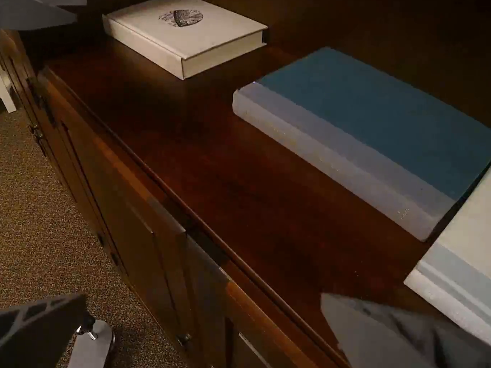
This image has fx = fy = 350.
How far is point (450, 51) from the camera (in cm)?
31.7
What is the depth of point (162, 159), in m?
0.364
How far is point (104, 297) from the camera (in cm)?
109.9
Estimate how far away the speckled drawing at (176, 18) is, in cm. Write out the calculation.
Real size ≈ 7.1 cm
Endpoints: (159, 18), (203, 18)
Size in pixels = 203 - 159 = 44 px
Depth = focal length * real size / size in pixels = 350 * 7.1 / 44 = 56.5 cm
